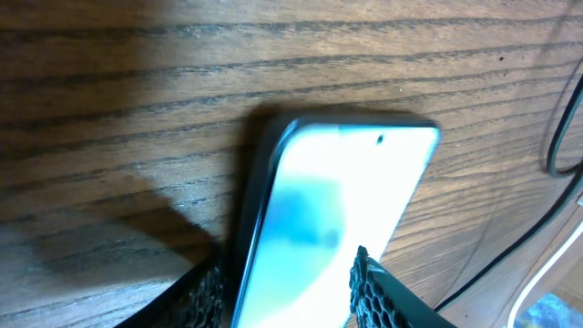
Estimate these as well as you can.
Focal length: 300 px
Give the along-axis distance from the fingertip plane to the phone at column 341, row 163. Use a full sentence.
Depth-wise, along the approach, the phone at column 341, row 163 lies in front of the fingers by 0.4 in.
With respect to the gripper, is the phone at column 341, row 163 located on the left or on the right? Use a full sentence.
Relative to the gripper, the phone at column 341, row 163 is on the right.
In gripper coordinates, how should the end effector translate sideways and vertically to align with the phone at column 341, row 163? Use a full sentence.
The alignment correction needed for the phone at column 341, row 163 in the gripper's own frame is 0.6 in to the right and 1.3 in up.
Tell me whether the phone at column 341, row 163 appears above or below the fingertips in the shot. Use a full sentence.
The phone at column 341, row 163 appears above the fingertips in the shot.
